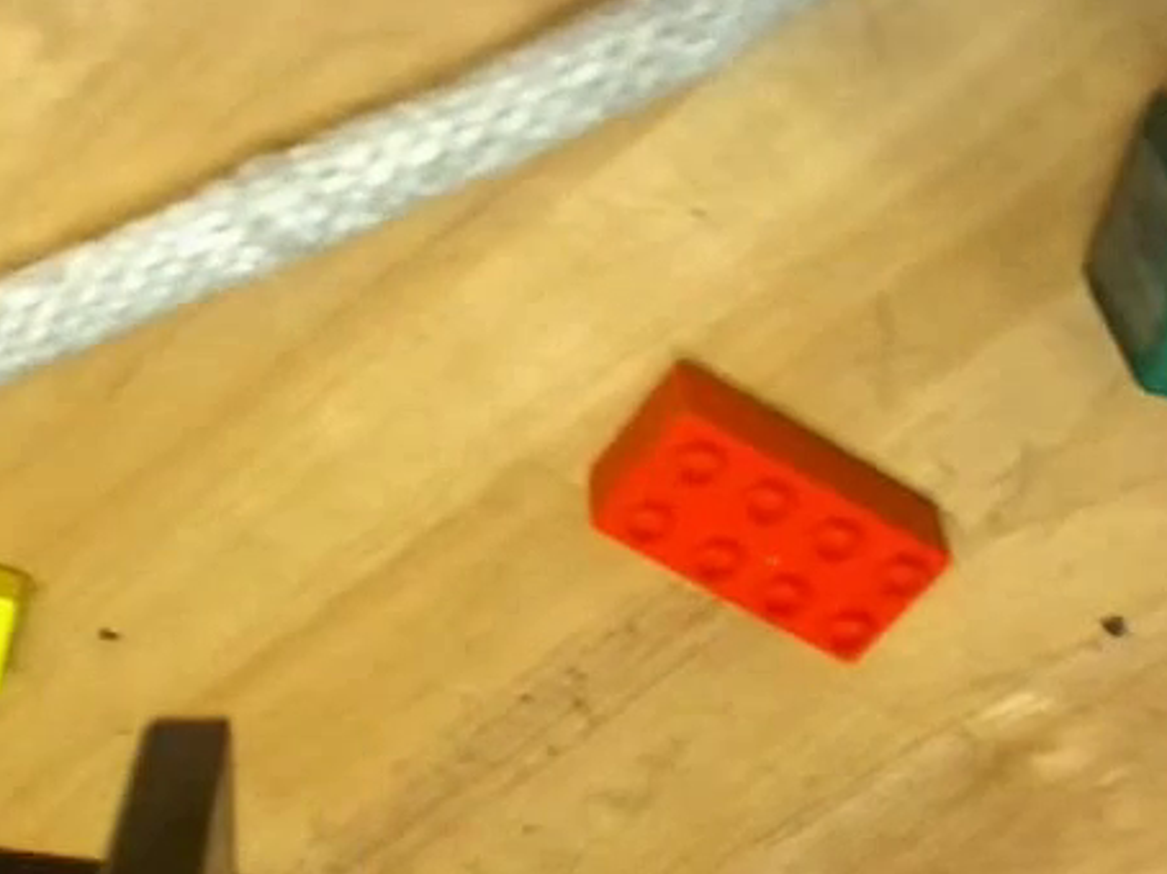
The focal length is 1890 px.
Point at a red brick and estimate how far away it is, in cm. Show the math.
Location: (769, 510)
Edges: (618, 431), (915, 600)
Size in pixels = √((915 − 618)² + (600 − 431)²) = 342 px
Actual size ≈ 6.7 cm
Depth = focal length × actual size ÷ size in pixels = 1890 × 6.7 ÷ 342 = 37.0 cm
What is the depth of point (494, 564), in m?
0.39
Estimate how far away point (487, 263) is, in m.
0.35
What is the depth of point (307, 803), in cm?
43.8
